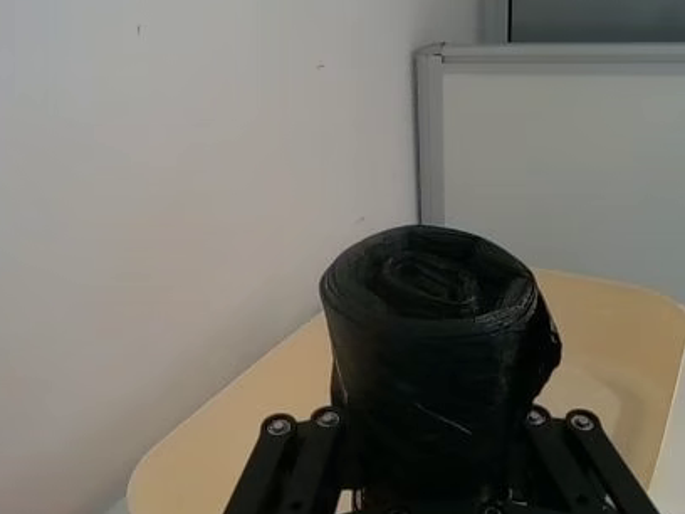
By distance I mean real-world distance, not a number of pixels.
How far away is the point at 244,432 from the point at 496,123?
1.673 feet

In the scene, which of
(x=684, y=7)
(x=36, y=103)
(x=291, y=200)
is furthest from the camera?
(x=684, y=7)

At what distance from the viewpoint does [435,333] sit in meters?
0.127

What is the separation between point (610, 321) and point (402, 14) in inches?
15.55

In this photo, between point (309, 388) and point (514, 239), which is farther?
point (514, 239)

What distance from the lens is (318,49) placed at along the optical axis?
1.879ft

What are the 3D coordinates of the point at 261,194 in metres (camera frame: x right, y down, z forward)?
(-0.062, -0.049, 0.532)

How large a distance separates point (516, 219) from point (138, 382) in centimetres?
52.5

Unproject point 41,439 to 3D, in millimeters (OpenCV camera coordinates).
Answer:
(-165, 101, 375)

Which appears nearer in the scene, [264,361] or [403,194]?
[264,361]

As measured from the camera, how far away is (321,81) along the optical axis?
0.587 meters

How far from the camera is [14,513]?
36.3 centimetres

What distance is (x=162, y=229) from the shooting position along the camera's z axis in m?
0.439

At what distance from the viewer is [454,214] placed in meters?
0.834

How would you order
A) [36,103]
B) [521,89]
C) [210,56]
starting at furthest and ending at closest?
[521,89], [210,56], [36,103]

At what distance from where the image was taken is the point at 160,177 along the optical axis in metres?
0.431

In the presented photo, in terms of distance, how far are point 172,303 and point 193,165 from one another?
0.306 ft

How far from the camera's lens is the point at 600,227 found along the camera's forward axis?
777 millimetres

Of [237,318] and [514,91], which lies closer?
[237,318]

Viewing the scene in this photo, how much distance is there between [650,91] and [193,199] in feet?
1.748

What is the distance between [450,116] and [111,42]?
0.502 meters

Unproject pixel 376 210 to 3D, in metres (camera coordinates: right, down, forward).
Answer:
(0.039, -0.050, 0.736)

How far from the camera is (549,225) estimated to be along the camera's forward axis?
0.797 metres
